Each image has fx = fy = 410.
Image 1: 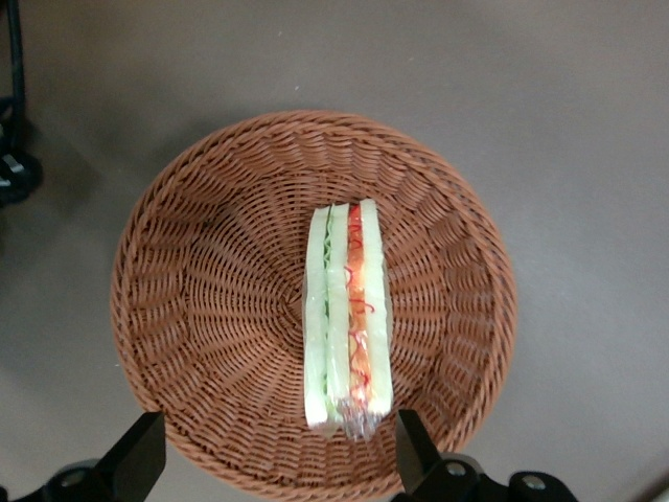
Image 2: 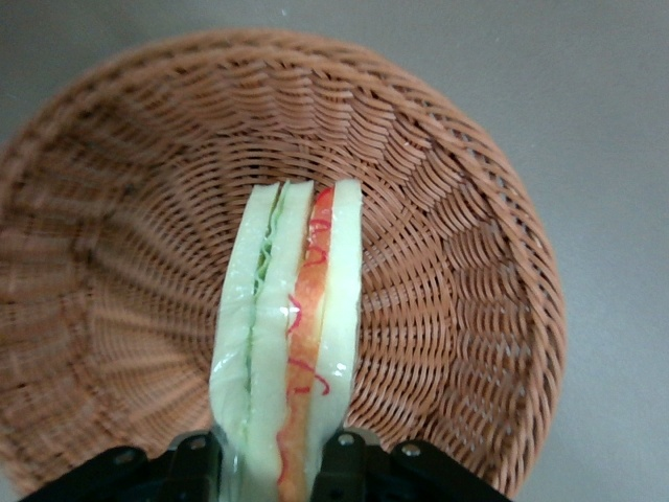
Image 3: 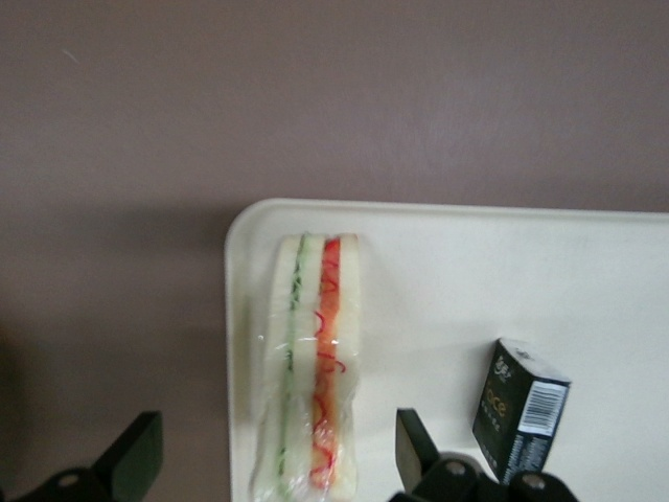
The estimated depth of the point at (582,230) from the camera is 268 mm.
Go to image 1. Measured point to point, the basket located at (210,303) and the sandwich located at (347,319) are 147 mm apart.
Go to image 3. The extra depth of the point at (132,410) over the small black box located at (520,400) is 60 mm.
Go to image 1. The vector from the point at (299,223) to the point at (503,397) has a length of 228 mm.
